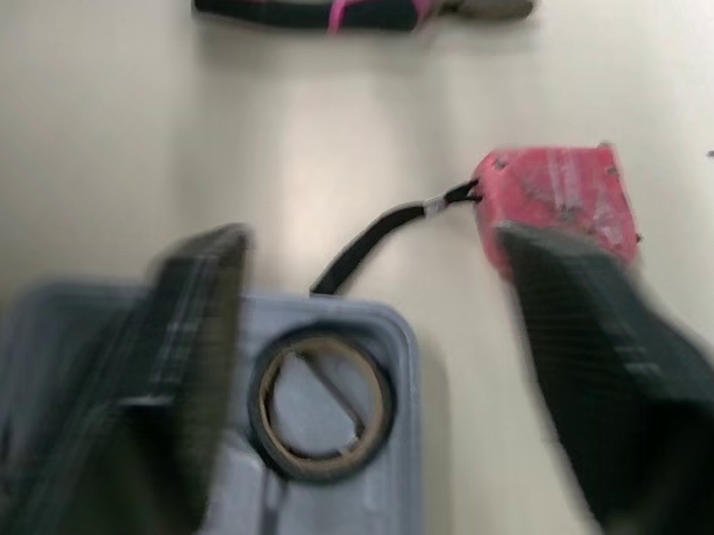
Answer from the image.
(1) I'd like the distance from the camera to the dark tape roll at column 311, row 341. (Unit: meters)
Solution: 0.16 m
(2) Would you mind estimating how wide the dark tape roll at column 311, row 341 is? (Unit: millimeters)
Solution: 40 mm
